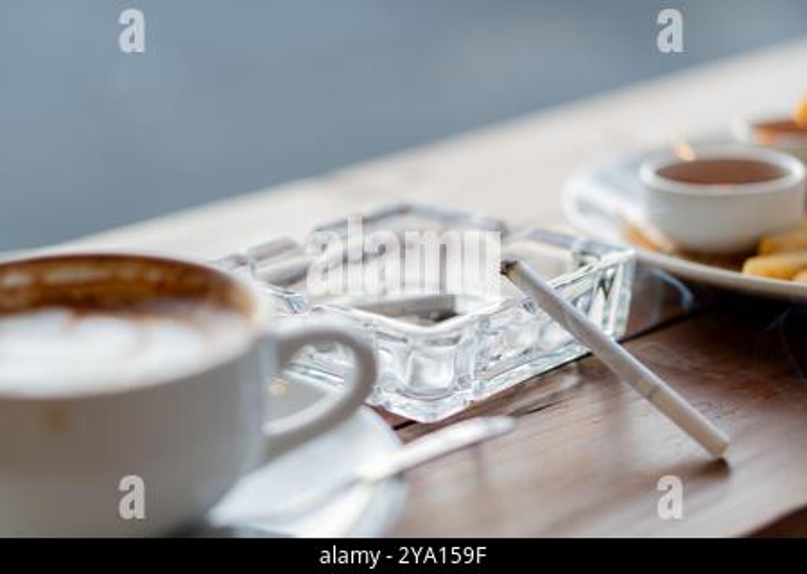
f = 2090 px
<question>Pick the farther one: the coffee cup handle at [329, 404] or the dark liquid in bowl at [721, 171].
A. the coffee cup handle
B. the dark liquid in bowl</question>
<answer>B</answer>
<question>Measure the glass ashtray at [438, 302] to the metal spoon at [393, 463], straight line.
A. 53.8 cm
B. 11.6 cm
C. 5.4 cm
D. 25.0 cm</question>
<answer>B</answer>
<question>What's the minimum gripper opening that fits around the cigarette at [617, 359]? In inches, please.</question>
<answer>0.3 in.</answer>
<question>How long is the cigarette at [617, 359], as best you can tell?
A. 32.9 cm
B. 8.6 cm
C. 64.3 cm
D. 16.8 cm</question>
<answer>B</answer>
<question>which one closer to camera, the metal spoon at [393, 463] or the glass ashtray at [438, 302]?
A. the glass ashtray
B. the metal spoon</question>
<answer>B</answer>
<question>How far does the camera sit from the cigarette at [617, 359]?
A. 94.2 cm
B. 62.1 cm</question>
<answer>B</answer>
